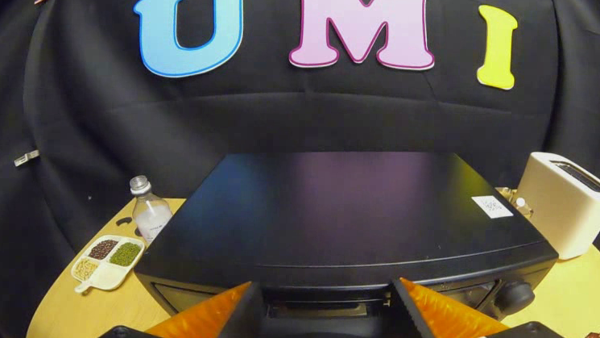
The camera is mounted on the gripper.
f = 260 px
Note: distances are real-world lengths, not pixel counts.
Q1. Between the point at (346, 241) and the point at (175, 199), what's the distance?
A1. 627 mm

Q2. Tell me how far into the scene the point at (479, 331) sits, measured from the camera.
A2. 65 mm

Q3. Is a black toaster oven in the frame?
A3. yep

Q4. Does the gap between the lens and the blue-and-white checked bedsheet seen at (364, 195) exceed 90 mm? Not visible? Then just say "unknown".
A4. unknown

